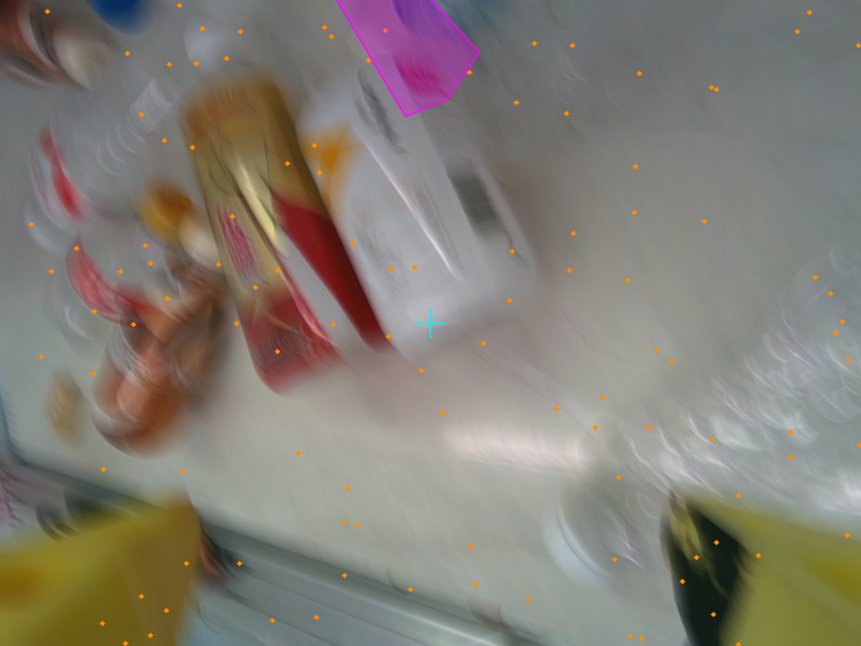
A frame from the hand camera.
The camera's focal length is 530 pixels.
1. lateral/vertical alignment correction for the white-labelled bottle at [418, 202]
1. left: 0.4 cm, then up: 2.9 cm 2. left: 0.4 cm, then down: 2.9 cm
1
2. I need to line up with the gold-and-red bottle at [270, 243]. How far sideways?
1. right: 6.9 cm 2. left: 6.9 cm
2
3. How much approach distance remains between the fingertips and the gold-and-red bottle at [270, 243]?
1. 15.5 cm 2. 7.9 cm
1
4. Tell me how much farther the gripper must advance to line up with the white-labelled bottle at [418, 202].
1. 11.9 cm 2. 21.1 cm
1
